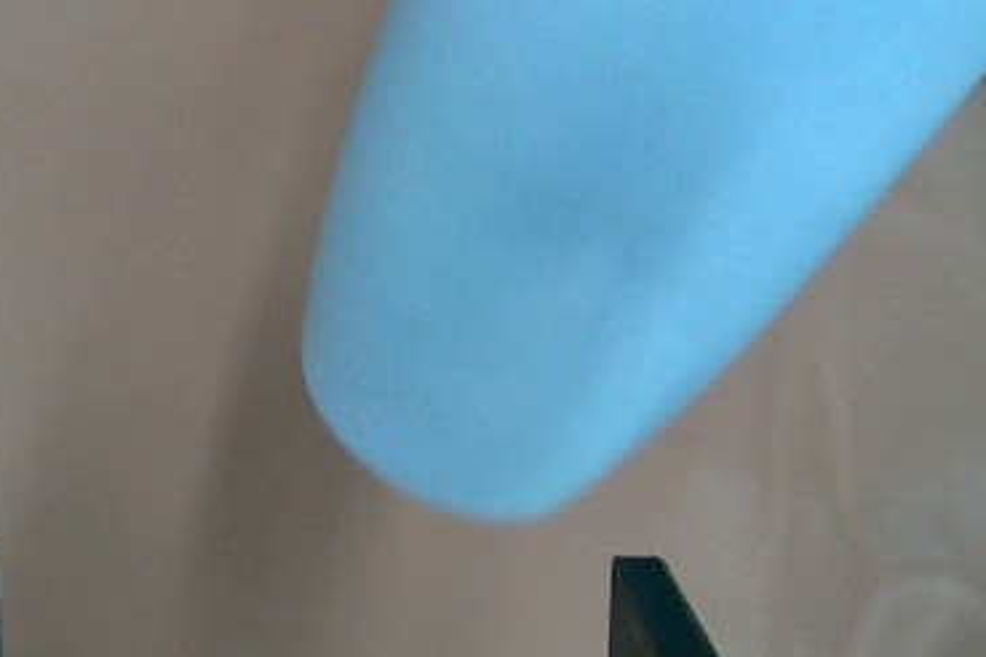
to get to the cup @ (x=647, y=121), which way does the gripper go and how far on each axis
A. 6.3 cm left, 7.1 cm down, 4.1 cm forward
B. 6.3 cm left, 7.1 cm up, 4.1 cm forward
C. 6.3 cm right, 7.1 cm down, 4.1 cm forward
D. 6.3 cm right, 7.1 cm up, 4.1 cm forward
-> D.
